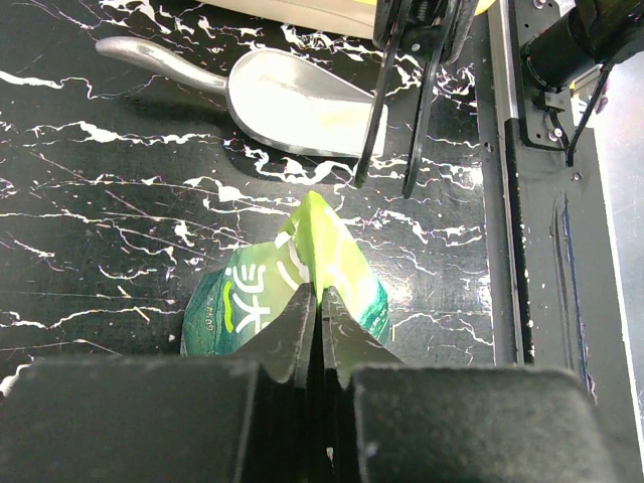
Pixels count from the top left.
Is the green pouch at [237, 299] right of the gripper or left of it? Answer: left
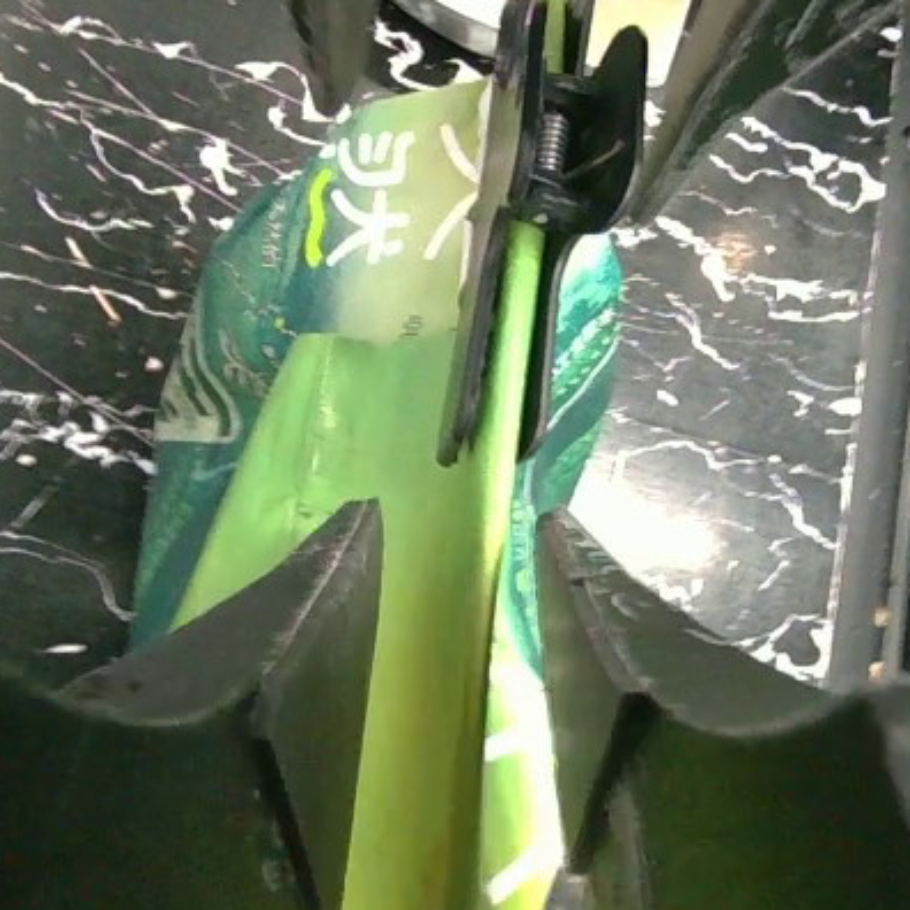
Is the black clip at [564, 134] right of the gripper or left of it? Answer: right
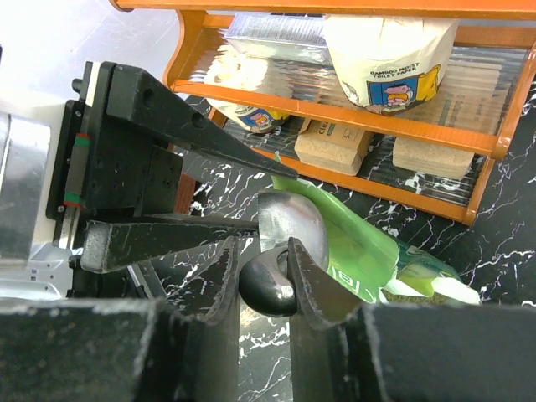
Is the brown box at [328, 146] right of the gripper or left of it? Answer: right
